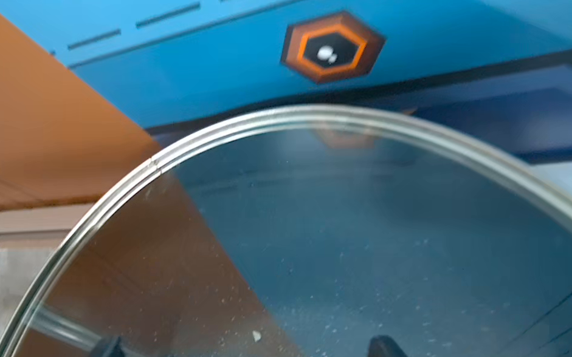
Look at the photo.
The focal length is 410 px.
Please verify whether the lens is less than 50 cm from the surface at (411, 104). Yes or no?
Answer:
Yes
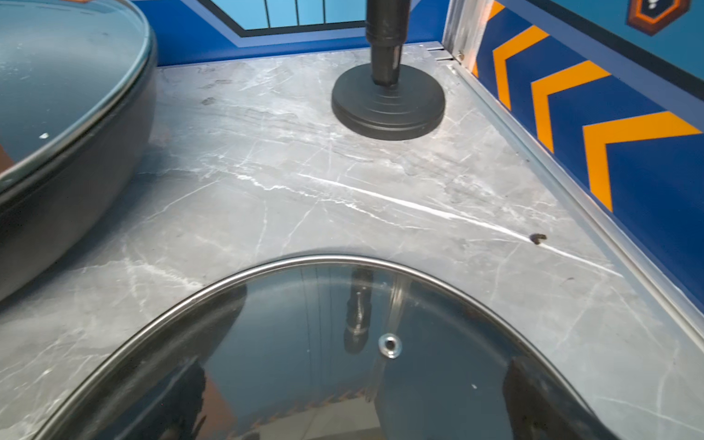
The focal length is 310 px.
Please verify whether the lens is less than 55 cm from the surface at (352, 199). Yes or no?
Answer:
Yes
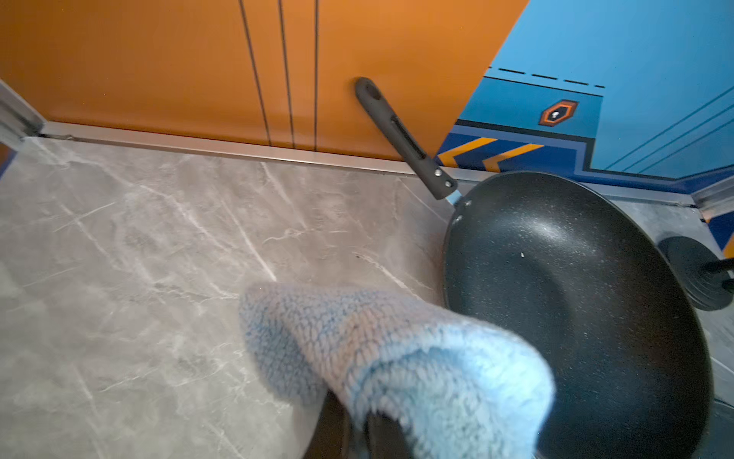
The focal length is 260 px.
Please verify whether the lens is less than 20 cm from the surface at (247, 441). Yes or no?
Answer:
No
